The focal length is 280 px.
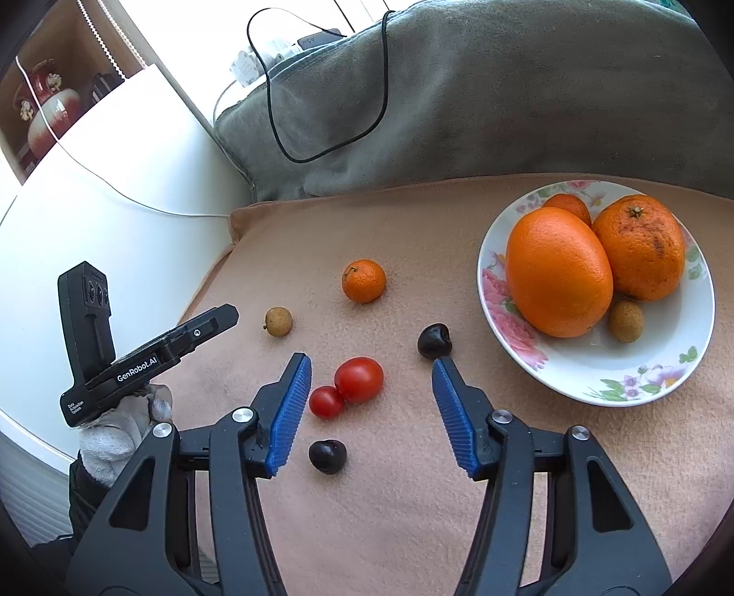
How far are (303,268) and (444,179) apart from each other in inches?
7.29

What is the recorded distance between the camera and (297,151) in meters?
0.329

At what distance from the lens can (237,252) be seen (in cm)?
43.8

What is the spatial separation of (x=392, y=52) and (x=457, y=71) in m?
0.063

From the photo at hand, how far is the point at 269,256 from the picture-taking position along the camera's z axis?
37.7 cm

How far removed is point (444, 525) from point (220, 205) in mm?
522

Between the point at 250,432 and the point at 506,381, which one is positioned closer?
the point at 250,432

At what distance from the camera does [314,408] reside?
0.181 m

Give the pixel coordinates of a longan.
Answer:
(625, 320)

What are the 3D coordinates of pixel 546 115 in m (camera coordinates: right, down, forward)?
(0.144, -0.140, 0.162)

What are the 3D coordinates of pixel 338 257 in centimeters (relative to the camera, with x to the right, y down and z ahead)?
(-3.3, -3.4, 30.2)

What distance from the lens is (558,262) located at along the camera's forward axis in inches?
4.56

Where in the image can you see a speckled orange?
(642, 245)

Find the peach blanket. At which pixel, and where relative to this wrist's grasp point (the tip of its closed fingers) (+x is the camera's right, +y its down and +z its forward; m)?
(413, 504), offset (0.025, 0.087, -0.004)

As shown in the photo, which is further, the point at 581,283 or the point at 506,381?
the point at 506,381

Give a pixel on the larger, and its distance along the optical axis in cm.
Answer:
(359,379), 17.5 cm

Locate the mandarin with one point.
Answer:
(364, 281)

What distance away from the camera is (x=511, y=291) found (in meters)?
0.148

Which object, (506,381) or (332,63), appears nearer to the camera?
(506,381)

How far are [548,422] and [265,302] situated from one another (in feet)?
0.988

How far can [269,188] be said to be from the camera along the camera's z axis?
1.420ft

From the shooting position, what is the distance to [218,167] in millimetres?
414
